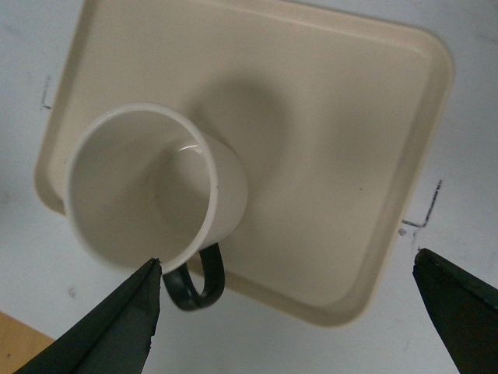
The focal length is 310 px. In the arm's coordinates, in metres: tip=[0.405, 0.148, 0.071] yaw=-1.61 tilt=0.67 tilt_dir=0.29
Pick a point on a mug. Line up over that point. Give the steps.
Mug: at (156, 188)
Spot straight below the gripper: (304, 239)
Offset right in the image ≈ -0.123 m
Offset up in the image ≈ 0.039 m
Image right, in the arm's axes = (cos(yaw), sin(yaw)) = (cos(-1.61), sin(-1.61)) = (-0.039, -0.999)
Image up, in the arm's axes = (-sin(yaw), cos(yaw)) = (0.999, -0.039)
Move = offset right · image right + offset up · image up = -0.123 · (-0.039, -0.999) + 0.039 · (0.999, -0.039) = (0.044, 0.121) m
New position = tip + move = (0.405, 0.148) + (0.044, 0.121) = (0.449, 0.269) m
Distance to move = √(0.044² + 0.121²) = 0.129 m
Already lined up (within 0.02 m)? 0.129 ≥ 0.02, so no
